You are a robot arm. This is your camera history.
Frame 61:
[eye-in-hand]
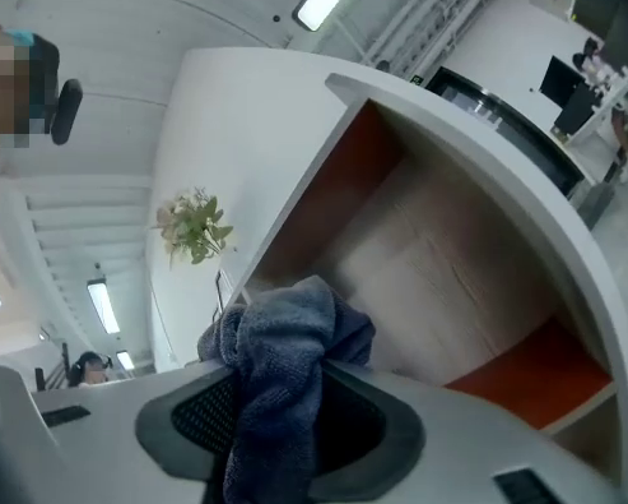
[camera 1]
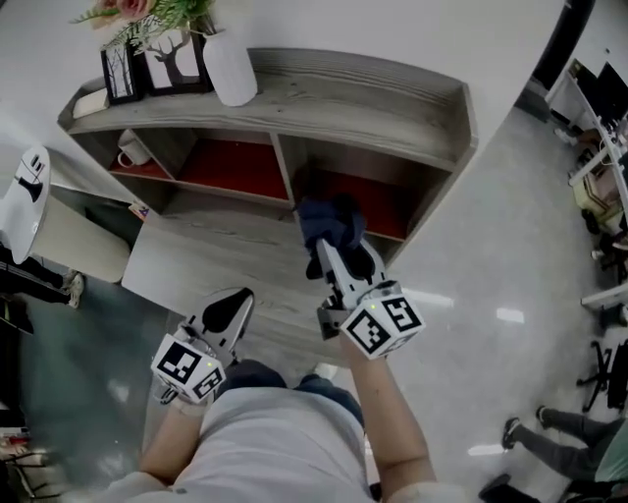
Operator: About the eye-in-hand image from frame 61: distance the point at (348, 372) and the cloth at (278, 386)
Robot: About 3.3 cm apart.
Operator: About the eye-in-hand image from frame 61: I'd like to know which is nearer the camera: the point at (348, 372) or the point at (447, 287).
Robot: That would be the point at (348, 372).
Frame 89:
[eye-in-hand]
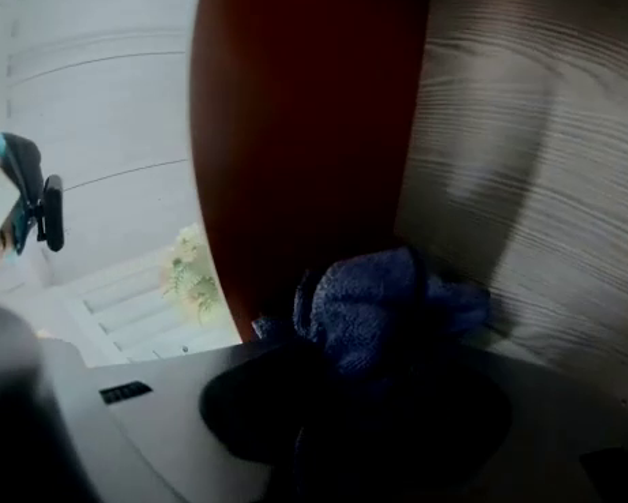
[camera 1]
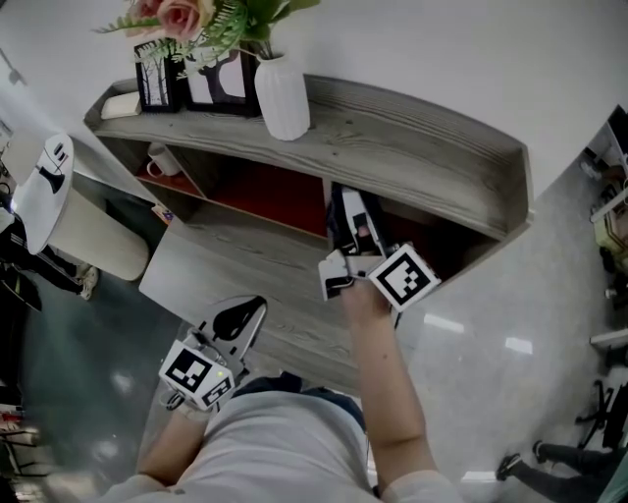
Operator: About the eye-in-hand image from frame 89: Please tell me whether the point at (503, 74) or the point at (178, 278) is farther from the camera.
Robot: The point at (178, 278) lies farther out.
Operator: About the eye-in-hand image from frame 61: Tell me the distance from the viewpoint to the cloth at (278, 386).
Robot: Roughly 7.6 cm.
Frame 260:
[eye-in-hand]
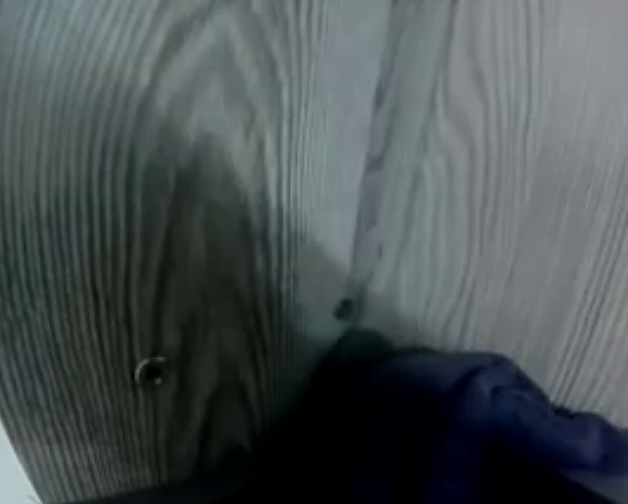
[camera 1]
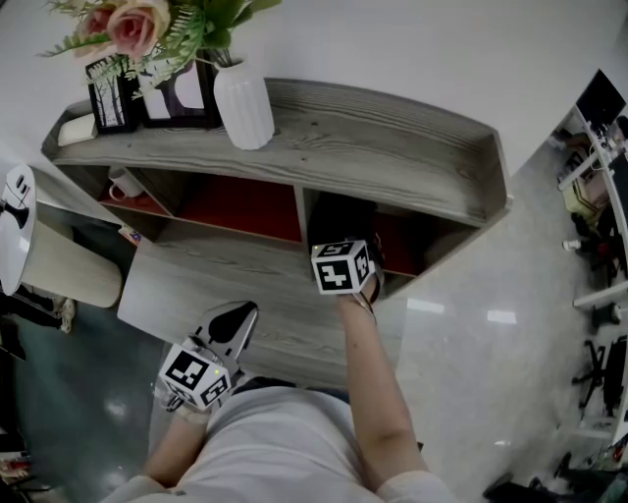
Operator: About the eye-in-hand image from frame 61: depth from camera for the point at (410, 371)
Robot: It's roughly 25.5 cm from the lens.
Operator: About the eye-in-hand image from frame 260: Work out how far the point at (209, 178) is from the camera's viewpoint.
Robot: Estimated at 8.4 cm.
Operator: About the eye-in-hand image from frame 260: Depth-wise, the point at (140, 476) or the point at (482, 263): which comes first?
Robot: the point at (140, 476)
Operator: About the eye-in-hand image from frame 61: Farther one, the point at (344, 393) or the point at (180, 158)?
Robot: The point at (180, 158) is deeper.
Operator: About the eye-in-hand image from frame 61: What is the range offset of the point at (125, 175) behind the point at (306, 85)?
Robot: The point at (125, 175) is 75.9 cm farther back.
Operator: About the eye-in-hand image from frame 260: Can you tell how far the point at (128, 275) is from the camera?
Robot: Close to 7.8 cm.
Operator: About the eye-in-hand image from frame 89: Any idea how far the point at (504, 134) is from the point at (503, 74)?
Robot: Straight line: 3.7 cm.
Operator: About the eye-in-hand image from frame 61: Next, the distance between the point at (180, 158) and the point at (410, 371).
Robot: Close to 116.6 cm.
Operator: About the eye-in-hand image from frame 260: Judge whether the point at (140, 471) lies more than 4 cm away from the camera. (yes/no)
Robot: yes
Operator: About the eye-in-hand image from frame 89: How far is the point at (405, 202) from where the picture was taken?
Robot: 14.3 cm, roughly.
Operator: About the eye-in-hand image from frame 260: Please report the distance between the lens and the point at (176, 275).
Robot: It's roughly 8.5 cm from the lens.
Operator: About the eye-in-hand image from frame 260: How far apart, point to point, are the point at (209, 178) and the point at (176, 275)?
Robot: My estimate is 2.3 cm.
